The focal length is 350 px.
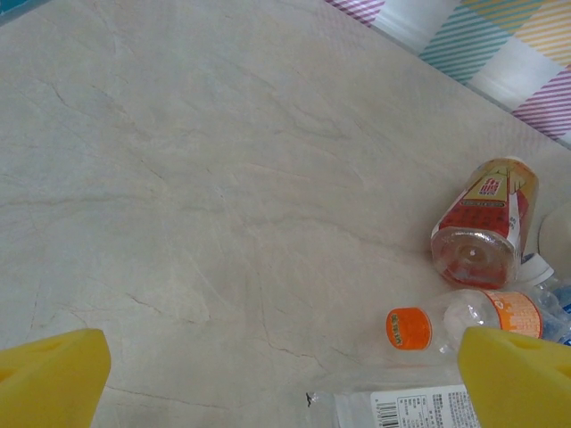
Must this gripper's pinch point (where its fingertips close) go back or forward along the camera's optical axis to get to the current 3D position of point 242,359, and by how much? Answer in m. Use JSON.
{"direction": "forward", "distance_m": 0.147}

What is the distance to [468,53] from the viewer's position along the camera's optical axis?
1.670 ft

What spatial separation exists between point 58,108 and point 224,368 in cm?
24.6

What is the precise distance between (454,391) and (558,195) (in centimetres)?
38.5

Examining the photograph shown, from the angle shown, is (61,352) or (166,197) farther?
(166,197)

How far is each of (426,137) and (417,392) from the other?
313 mm

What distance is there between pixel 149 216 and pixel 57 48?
188mm

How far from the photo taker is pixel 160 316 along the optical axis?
9.31 inches

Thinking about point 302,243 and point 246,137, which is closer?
point 302,243

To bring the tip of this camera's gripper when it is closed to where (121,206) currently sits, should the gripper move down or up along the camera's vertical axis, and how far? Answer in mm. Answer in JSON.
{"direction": "up", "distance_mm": 42}

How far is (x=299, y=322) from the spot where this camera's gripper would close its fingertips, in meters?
0.18

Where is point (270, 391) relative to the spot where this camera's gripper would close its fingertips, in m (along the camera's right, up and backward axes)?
(-0.007, -0.085, -0.143)

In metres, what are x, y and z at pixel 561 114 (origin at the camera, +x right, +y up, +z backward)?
(0.426, 0.153, -0.525)

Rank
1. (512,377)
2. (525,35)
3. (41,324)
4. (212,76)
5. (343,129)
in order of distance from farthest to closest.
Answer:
(525,35)
(343,129)
(212,76)
(41,324)
(512,377)

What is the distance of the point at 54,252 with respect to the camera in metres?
0.23

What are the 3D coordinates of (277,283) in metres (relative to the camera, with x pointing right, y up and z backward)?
(-0.003, -0.054, -0.275)

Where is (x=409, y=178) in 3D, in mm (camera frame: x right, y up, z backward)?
(142, 40, -384)

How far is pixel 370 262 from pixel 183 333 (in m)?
0.17

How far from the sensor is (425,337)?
0.25 m

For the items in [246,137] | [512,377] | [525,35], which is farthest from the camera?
[525,35]

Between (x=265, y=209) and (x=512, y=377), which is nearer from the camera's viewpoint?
(x=512, y=377)

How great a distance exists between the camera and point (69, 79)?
30.2 centimetres

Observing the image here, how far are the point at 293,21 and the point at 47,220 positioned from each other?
15.00 inches

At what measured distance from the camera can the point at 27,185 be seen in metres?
0.25

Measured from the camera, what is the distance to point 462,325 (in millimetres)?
255

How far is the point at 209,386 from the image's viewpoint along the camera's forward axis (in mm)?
226

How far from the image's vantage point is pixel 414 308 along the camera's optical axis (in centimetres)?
26.1
